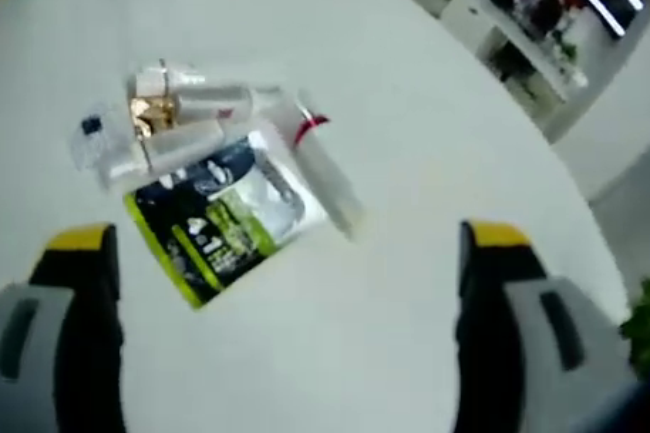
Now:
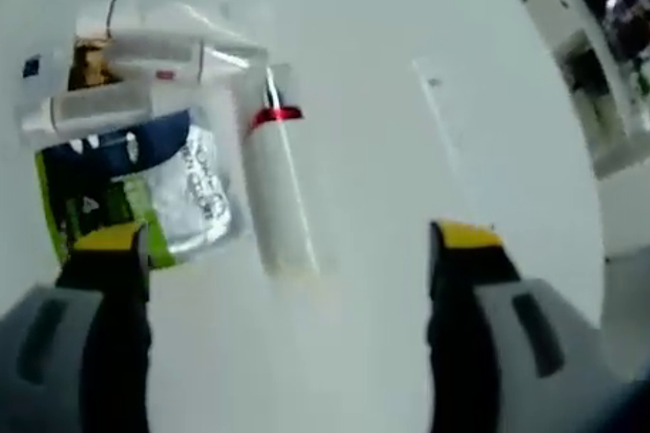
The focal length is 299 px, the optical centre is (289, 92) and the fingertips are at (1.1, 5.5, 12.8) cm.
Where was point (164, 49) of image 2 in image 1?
[219, 93]
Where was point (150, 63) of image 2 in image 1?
[212, 105]
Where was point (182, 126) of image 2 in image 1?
[248, 149]
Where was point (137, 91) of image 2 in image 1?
[208, 127]
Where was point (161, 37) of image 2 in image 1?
[214, 85]
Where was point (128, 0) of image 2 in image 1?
[174, 61]
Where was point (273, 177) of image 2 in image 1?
[325, 169]
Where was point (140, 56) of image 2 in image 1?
[201, 101]
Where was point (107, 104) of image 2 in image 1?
[189, 139]
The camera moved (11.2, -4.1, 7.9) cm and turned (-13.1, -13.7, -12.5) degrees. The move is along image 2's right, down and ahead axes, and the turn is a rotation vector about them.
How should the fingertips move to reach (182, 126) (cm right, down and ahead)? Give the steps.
Same point in image 1: (248, 149)
Lens distortion: small
Without the rotation = (248, 149) rotated by (13.1, 13.7, 12.5) degrees = (316, 78)
Shift in x = 316 - 182 = 134 px
Pixels from centre = 316 - 289 = 27 px
Depth = (focal length * move right - pixels from centre * move ahead) / shift = (299 * 11.2 - 27 * 7.9) / 134 = (3348.8 - 213.3) / 134 = 3135.5 / 134 = 23.4 cm
Right of the camera ≈ -8.8 cm
Down from the camera ≈ 2.7 cm
Offset = (right, down, depth) - fingertips = (-8.8, 2.7, 23.4) - (1.1, 5.5, 12.8) = (-9.9, -2.8, 10.6) cm
If I closed now, would that point be between the fingertips? no
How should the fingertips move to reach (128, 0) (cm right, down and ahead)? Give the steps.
Same point in image 1: (174, 61)
Lens distortion: too large to triangulate
Estimated depth ≈ 23.3 cm
Right of the camera ≈ -14.5 cm
Down from the camera ≈ -8.3 cm
Offset = (right, down, depth) - fingertips = (-14.5, -8.3, 23.3) - (1.1, 5.5, 12.8) = (-15.6, -13.8, 10.5) cm
If I closed now, would that point be between the fingertips? no
